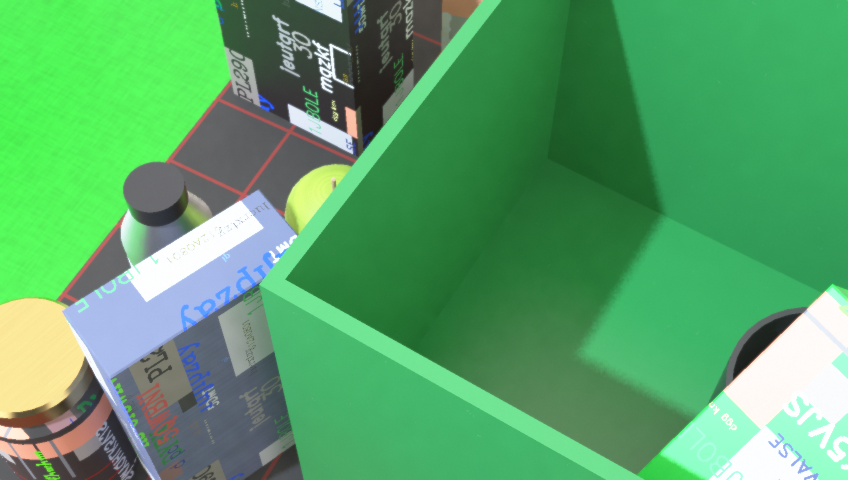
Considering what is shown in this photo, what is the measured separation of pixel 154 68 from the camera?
1.774 meters

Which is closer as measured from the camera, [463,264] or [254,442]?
[254,442]

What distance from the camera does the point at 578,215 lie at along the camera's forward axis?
0.748 meters

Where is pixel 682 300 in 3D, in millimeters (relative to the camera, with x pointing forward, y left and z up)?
(718, -149, -35)

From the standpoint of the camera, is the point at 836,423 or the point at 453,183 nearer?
the point at 836,423

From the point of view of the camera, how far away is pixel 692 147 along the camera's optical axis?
2.248ft

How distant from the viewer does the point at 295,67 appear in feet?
2.404

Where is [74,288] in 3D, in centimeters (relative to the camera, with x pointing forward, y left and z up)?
(72.6, 20.3, -2.8)

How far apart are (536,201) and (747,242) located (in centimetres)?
12.6

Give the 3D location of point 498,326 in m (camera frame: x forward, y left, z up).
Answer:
(0.709, -0.042, -0.049)

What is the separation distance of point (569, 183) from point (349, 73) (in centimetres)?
15.4

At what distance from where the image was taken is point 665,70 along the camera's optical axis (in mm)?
650

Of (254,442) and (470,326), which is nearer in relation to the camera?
(254,442)

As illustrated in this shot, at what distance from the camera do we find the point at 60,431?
57.4 centimetres

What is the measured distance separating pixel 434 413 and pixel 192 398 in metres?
0.137

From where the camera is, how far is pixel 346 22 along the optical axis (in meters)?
0.668

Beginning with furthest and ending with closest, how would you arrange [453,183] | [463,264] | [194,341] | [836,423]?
[463,264] > [453,183] > [194,341] > [836,423]

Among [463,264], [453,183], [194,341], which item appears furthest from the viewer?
[463,264]

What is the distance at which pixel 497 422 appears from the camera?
449 millimetres

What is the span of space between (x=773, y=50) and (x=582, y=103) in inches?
5.39

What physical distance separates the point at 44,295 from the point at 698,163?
1.098 m

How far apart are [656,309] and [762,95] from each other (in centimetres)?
14.9

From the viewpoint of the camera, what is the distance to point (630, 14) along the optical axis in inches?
24.89
